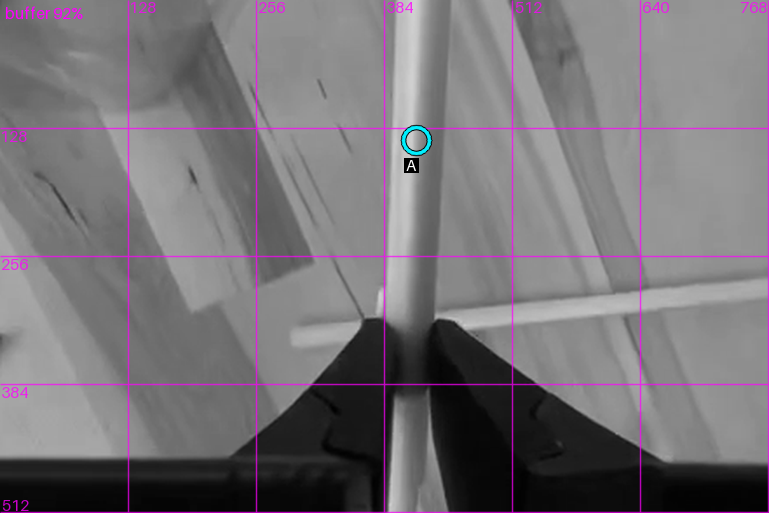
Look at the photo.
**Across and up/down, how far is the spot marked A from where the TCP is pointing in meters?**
Move 0.002 m to the left and 0.041 m up to align with the spot marked A.

